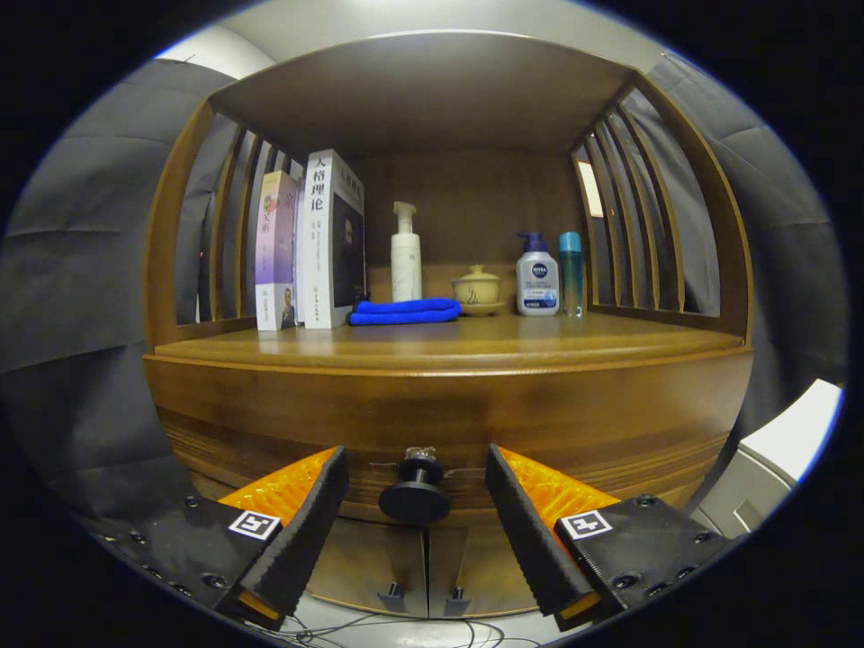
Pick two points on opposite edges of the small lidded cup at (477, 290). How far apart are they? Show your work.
Actual size ≈ 6.8 cm
Endpoints: (454, 291), (501, 289)
Size in pixels = √((501 − 454)² + (291 − 289)²) = 47 px
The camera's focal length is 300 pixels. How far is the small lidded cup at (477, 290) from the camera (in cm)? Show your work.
Depth = focal length × actual size / size in pixels = 300 × 6.8 / 47 = 43.4 cm
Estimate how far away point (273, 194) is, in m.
0.302
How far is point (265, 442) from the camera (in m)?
0.179
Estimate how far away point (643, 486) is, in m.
0.148
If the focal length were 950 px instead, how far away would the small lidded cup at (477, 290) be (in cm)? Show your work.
Depth = focal length × actual size / size in pixels = 950 × 6.8 / 47 = 137.4 cm
